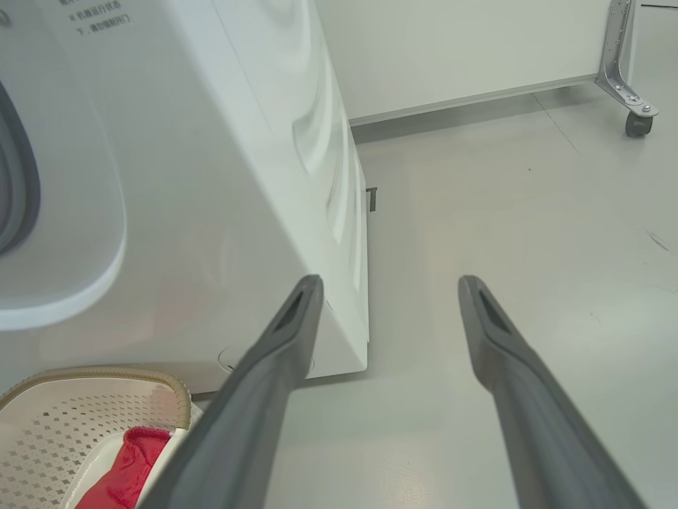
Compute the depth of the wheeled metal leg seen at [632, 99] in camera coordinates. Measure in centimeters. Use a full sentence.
From where the picture was taken, the wheeled metal leg seen at [632, 99] is about 59.3 centimetres away.
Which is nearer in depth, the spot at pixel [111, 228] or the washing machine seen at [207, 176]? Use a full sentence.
Between the spot at pixel [111, 228] and the washing machine seen at [207, 176], the lens is nearest to the washing machine seen at [207, 176].
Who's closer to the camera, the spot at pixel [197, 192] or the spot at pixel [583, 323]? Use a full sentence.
When the spot at pixel [197, 192] and the spot at pixel [583, 323] are compared by distance to the camera, the closer is the spot at pixel [197, 192].
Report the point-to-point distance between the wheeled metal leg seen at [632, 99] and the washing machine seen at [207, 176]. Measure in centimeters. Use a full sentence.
The Euclidean distance from the wheeled metal leg seen at [632, 99] to the washing machine seen at [207, 176] measures 77.6 centimetres.
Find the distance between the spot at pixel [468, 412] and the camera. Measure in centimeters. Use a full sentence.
Seen from the camera, the spot at pixel [468, 412] lies at a depth of 36.9 centimetres.
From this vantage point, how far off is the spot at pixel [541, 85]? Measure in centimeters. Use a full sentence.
The z-distance from the camera to the spot at pixel [541, 85] is 69.5 centimetres.
